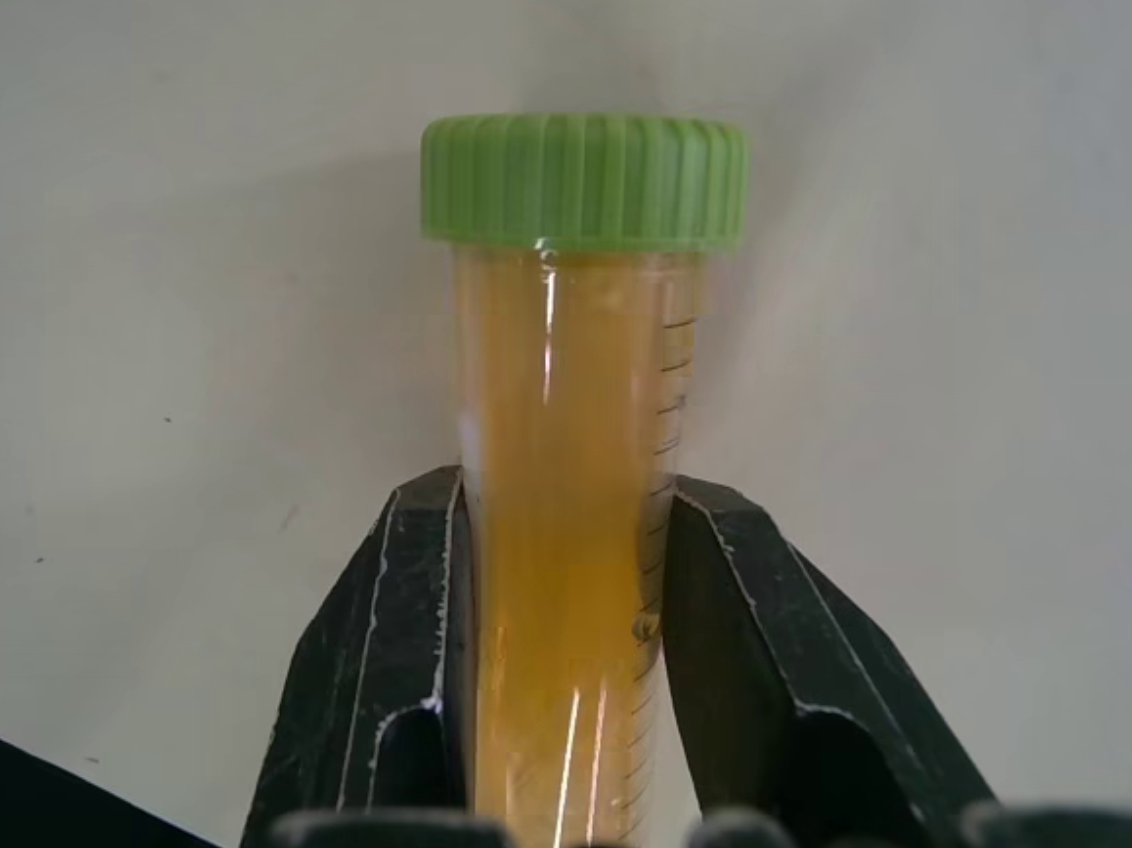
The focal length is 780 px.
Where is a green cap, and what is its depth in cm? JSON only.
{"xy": [569, 178], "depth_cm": 7.3}
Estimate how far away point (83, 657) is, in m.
0.14
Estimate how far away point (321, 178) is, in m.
0.11
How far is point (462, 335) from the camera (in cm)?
8.8
